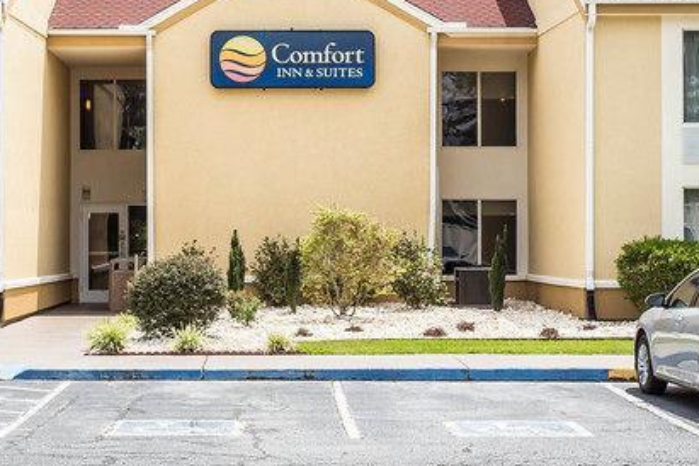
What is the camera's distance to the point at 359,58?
28.1 metres

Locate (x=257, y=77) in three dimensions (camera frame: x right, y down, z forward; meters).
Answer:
(-1.68, -2.85, 28.07)

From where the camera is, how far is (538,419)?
15.0 m

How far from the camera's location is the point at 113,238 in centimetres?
3159

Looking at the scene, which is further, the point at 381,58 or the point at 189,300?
the point at 381,58

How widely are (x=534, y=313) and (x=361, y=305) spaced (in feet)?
9.87

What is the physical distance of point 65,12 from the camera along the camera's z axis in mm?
29752

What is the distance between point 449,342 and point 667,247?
4843 millimetres

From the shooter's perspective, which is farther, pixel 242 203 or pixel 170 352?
pixel 242 203

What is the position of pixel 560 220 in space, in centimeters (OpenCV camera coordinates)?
(375, -24, 2770)

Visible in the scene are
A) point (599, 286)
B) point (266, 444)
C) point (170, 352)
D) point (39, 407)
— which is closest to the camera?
point (266, 444)

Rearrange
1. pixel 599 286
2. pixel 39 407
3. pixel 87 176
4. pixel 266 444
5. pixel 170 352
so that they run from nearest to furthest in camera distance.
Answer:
pixel 266 444, pixel 39 407, pixel 170 352, pixel 599 286, pixel 87 176

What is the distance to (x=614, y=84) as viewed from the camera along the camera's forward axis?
25895 millimetres

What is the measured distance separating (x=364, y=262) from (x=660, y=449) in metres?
13.1

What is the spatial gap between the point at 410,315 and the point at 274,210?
3.54m

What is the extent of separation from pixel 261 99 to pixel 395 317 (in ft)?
16.6

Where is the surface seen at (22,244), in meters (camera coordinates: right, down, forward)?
(-5.77, 0.20, 27.12)

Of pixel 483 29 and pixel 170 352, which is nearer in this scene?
pixel 170 352

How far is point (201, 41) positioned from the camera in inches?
1111

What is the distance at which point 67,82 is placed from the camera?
31.3 meters

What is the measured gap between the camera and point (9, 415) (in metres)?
15.0

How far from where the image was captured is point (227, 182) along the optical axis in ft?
92.3

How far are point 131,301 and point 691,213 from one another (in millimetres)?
10015
